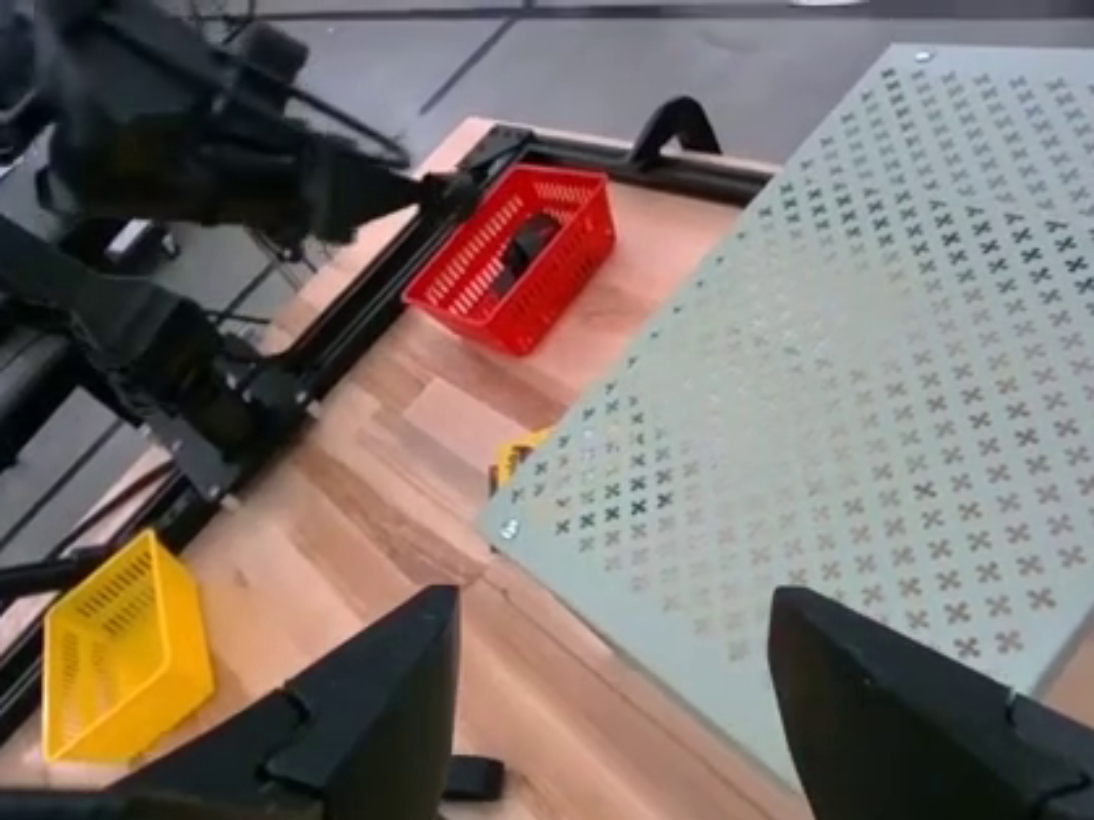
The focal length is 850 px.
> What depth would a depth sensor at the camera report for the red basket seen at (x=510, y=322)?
24 inches
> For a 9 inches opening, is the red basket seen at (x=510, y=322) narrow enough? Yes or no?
yes
